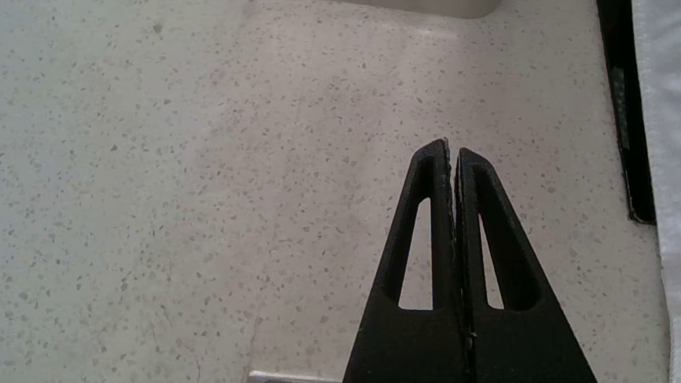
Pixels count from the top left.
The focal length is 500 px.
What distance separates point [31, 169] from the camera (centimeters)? Approximately 35.8 centimeters
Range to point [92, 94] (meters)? Approximately 0.380 meters
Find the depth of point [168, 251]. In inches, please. Approximately 12.6 inches
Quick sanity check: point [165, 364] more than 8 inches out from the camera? Yes
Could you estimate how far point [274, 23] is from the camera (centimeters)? Approximately 39.1 centimeters
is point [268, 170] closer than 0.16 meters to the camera No
